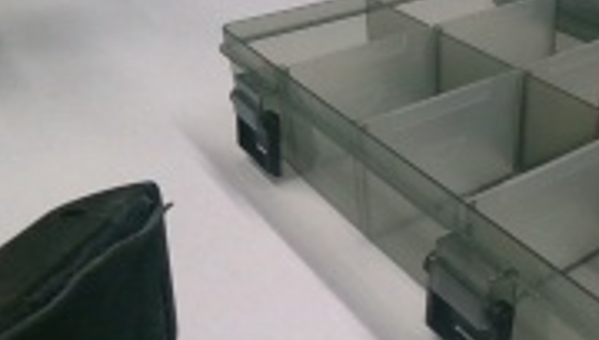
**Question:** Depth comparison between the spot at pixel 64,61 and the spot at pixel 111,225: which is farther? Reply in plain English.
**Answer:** The spot at pixel 64,61 is more distant.

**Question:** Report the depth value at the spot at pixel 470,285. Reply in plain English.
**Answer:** Around 16.0 centimetres.

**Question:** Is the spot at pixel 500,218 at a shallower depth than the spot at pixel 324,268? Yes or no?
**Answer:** yes

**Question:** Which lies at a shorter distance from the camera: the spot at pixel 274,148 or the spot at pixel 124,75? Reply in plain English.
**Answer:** The spot at pixel 274,148 is closer to the camera.

